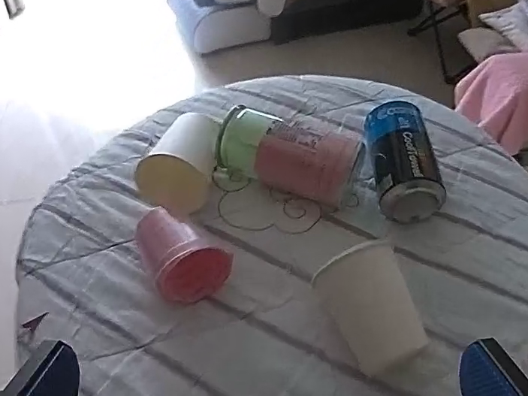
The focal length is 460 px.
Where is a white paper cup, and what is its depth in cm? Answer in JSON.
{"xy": [361, 290], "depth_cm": 32.8}
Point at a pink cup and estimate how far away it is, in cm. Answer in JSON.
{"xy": [186, 270], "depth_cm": 36.0}
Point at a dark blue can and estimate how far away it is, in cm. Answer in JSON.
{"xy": [411, 191], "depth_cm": 40.0}
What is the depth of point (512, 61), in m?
0.87
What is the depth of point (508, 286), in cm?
38.3
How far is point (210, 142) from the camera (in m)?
0.45
